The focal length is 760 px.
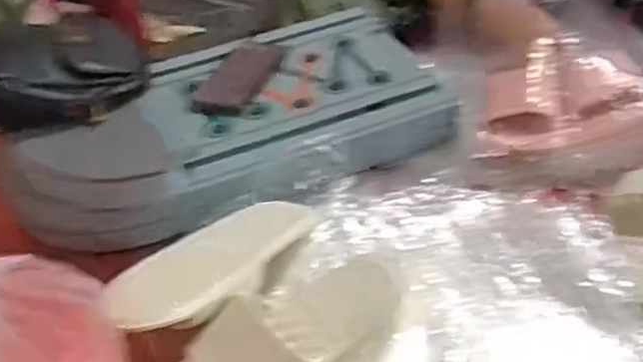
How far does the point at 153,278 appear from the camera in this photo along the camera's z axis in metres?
0.714

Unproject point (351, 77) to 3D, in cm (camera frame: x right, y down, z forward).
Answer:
(3.8, -12.4, 95.6)

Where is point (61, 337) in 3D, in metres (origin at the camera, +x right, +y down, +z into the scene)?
(-0.191, 0.117, 0.558)

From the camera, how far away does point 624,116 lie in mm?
845

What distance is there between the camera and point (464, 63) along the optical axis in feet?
3.453

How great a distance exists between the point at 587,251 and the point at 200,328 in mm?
359

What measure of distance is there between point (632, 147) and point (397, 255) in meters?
0.323

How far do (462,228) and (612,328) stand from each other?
193 millimetres

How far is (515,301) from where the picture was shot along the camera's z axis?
0.666 m

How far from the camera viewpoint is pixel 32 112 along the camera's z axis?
2.615 ft

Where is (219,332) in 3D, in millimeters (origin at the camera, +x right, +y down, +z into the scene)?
(-89, 133, 654)

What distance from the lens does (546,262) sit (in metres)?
0.689

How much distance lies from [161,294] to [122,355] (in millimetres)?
81

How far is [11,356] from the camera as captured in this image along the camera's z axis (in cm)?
54.4

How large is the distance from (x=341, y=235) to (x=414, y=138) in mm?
169

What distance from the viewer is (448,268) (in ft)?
2.344

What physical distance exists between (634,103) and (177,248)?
1.699 ft

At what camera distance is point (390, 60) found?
0.981 meters
